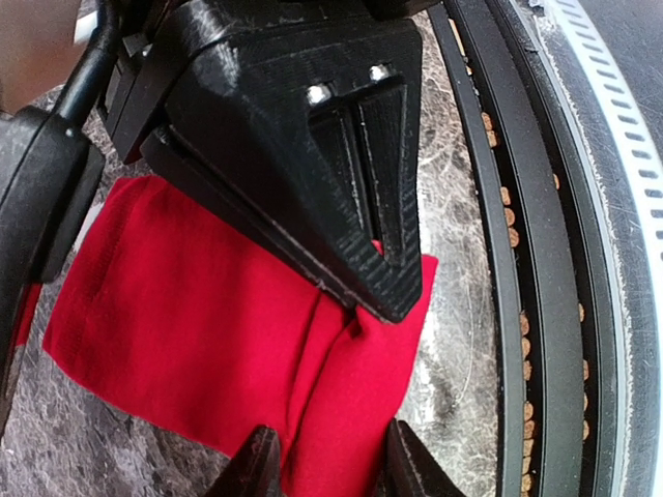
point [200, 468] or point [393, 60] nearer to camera point [393, 60]
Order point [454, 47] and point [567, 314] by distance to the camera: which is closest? point [567, 314]
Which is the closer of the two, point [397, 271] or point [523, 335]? point [397, 271]
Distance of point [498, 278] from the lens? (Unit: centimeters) roughly 11.7 centimetres
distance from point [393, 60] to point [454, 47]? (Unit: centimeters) roughly 10.3 centimetres
